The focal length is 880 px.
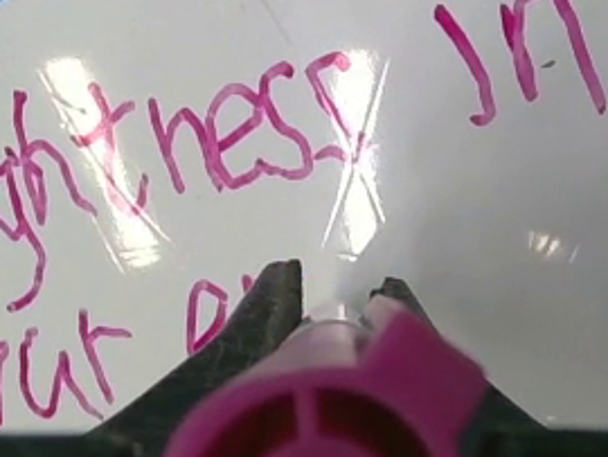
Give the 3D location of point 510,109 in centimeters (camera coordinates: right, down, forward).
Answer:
(3.9, -2.3, 16.4)

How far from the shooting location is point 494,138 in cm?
16.7

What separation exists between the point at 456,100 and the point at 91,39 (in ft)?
0.266

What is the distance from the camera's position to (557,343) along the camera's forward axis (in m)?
0.177

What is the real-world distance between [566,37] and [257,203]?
74mm

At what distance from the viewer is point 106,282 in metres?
0.216

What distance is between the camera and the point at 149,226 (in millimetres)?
205

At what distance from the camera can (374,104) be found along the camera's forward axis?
6.84 inches

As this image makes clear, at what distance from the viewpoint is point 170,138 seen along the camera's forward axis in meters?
0.194

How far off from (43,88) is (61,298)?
0.053m

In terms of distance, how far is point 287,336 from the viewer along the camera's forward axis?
0.113m

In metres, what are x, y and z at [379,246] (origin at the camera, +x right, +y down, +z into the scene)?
(0.016, 0.004, 0.184)

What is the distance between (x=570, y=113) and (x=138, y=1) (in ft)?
0.300

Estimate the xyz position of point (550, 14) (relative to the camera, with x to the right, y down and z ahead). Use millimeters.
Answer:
(44, -38, 155)

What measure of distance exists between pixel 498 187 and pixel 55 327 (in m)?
0.121

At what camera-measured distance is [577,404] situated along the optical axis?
7.08 inches

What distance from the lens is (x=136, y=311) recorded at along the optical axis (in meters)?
0.216
